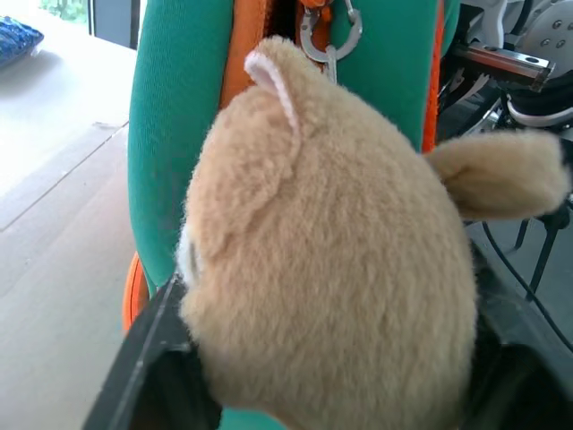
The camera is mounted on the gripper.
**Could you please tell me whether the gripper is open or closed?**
Open, around the fuzzy object

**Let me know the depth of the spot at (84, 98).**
Approx. 44.0 centimetres.

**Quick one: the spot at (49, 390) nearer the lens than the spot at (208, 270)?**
No.

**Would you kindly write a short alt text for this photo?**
A fuzzy tan plush toy is seen close up in front of a green and orange item with a metal clip.

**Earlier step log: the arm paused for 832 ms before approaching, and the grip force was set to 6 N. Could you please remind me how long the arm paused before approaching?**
The arm paused for 832 ms before approaching.

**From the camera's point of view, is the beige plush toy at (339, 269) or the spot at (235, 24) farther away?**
The spot at (235, 24).

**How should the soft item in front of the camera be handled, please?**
Grip it gently but securely

